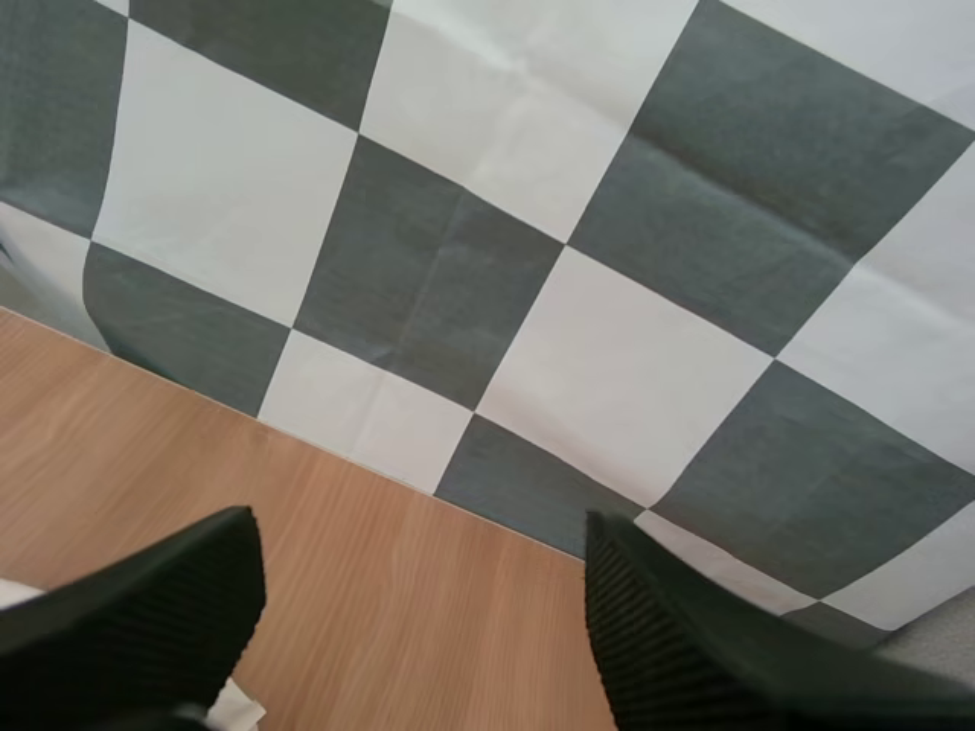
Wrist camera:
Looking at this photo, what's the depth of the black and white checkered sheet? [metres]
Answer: 0.375
